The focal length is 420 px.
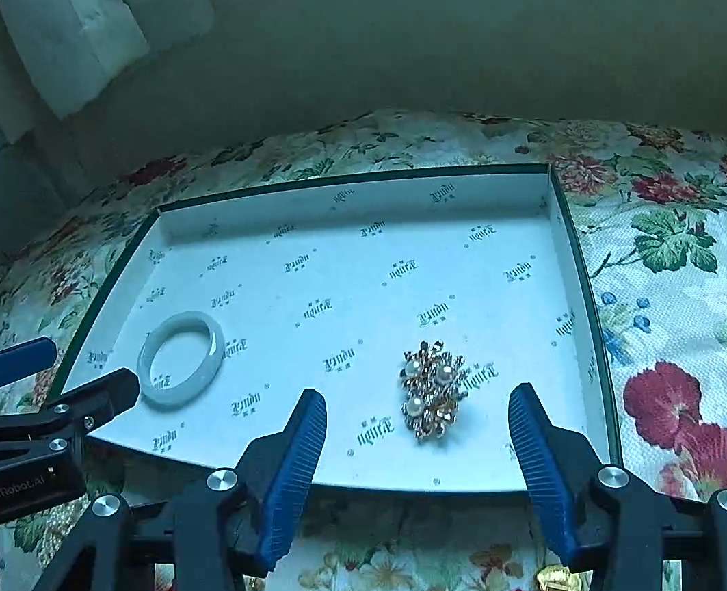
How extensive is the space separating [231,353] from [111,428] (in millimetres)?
105

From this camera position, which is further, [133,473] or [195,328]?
[195,328]

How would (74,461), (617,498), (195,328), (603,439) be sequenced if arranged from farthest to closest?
(195,328)
(603,439)
(74,461)
(617,498)

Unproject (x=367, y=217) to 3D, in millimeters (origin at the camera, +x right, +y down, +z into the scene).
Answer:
(3, -58, 308)

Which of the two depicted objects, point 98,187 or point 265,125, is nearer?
point 265,125

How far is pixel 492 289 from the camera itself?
23.9 centimetres

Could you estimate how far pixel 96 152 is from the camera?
588 mm

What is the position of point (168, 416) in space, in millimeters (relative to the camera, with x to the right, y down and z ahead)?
(-123, 74, 233)

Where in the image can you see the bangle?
(181, 358)

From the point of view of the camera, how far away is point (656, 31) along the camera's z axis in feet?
1.063

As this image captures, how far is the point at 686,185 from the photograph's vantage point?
0.946 ft

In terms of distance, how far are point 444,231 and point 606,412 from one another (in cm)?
16.9

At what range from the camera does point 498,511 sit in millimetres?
160

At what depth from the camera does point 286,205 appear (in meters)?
0.318

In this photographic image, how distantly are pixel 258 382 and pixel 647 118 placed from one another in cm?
51.0

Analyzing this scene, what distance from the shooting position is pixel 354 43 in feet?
1.401

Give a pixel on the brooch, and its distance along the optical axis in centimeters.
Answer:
(433, 390), 19.2 centimeters

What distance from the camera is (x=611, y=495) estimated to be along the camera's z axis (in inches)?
2.50

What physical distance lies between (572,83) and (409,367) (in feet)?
1.333
